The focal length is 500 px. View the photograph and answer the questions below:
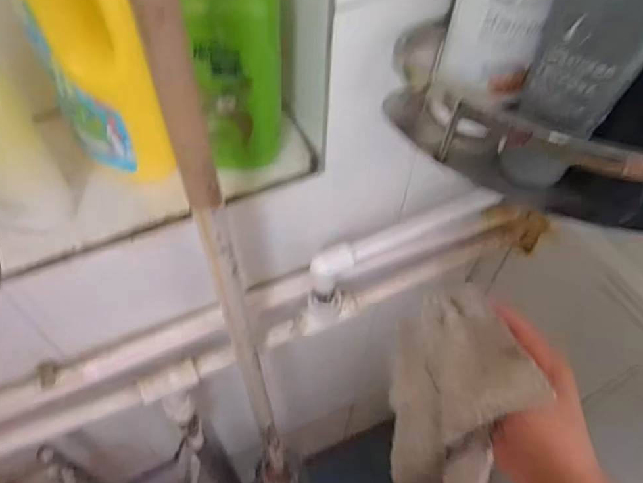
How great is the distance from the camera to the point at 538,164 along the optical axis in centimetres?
36.6

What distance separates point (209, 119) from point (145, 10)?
0.561ft

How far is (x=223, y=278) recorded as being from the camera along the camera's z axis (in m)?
0.41

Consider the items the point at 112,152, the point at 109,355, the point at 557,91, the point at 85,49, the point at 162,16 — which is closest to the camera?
the point at 162,16

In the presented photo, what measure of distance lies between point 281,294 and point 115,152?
23.8 cm

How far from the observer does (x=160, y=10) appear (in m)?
0.24

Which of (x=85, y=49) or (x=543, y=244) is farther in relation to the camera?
(x=543, y=244)

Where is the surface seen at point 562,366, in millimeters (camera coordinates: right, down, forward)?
(157, 83, 345)

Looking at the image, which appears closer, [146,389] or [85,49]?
[85,49]

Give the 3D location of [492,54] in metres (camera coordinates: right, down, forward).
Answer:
(0.109, -0.121, 0.345)

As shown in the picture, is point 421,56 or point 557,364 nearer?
point 557,364

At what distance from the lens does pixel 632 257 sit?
0.54m

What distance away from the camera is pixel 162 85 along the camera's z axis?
0.27 metres

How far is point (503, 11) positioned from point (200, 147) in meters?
0.20

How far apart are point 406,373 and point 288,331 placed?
0.23 metres

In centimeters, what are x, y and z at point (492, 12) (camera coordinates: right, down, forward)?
(10.4, -14.1, 32.8)

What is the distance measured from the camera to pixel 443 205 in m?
0.58

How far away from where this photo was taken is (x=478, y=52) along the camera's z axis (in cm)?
35.2

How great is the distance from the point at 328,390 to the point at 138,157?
62.6 centimetres

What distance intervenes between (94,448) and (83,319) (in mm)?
337

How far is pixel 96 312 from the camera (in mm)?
513

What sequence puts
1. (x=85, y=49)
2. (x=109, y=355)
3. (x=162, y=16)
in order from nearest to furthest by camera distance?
(x=162, y=16)
(x=85, y=49)
(x=109, y=355)

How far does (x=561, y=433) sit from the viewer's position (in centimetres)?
33.1
